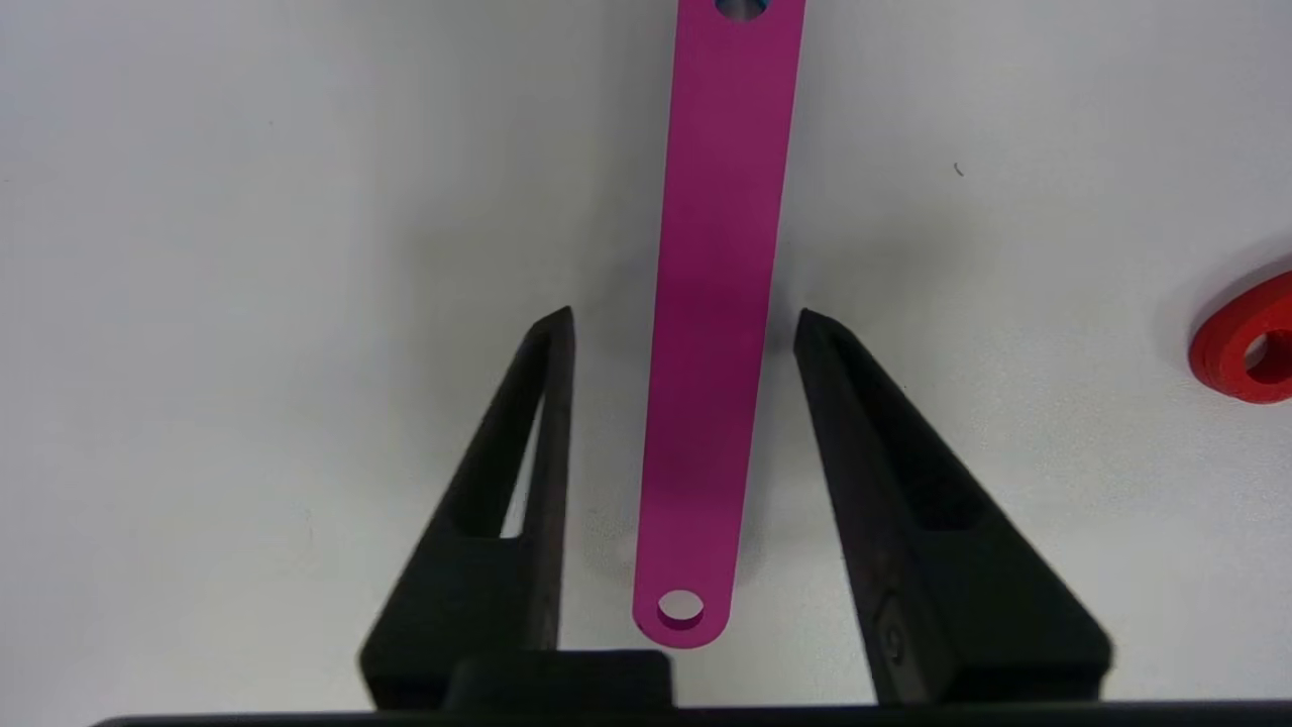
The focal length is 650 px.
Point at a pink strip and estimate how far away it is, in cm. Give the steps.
Position in the image: (733, 57)
Edges: (655, 316), (765, 326)
Apparent span = √((765 - 655)² + (326 - 316)²) = 110 px
True span ≈ 1.8 cm
Depth = focal length × true span / apparent span = 650 × 1.8 / 110 = 10.6 cm
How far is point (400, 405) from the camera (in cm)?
14.0
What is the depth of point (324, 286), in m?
0.135
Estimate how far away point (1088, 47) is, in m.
0.113
